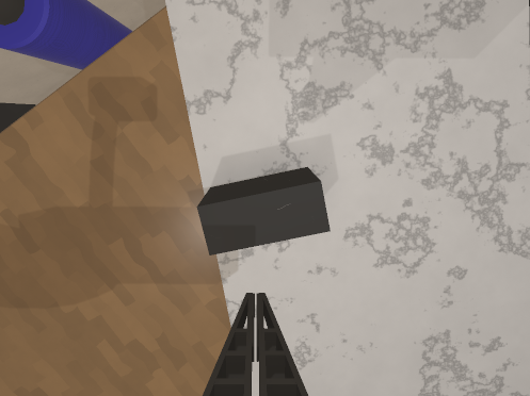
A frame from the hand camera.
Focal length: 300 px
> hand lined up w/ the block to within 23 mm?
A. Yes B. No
A. Yes
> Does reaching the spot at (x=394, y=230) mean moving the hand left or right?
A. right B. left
A. right
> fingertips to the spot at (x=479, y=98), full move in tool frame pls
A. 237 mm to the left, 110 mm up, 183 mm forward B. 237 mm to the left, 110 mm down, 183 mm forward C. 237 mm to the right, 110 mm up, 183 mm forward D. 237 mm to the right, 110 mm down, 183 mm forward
C. 237 mm to the right, 110 mm up, 183 mm forward
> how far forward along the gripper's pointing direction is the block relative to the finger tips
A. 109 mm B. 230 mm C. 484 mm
A. 109 mm
